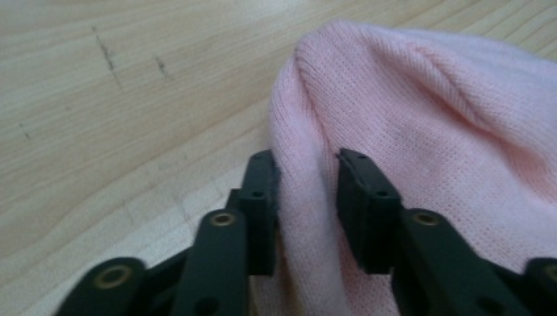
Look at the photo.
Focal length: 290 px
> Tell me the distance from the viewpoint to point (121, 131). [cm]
Approximately 12.5 centimetres.
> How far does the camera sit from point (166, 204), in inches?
Approximately 4.5 inches.
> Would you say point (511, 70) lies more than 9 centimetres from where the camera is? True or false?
True.
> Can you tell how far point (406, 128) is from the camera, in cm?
Approximately 11.2 centimetres.
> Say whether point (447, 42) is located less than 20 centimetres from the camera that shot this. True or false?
True.
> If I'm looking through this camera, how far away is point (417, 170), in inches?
Approximately 4.2 inches.
